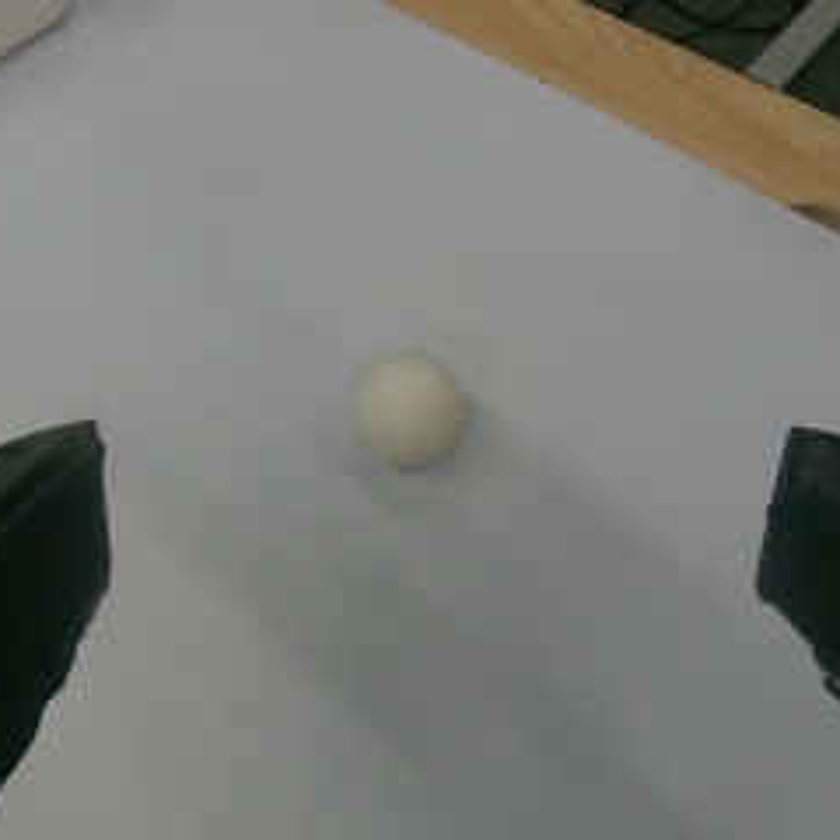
Quick check: width of the ball at 411,407?
1.6in

i need the depth for the ball at 411,407
9.9in or so.

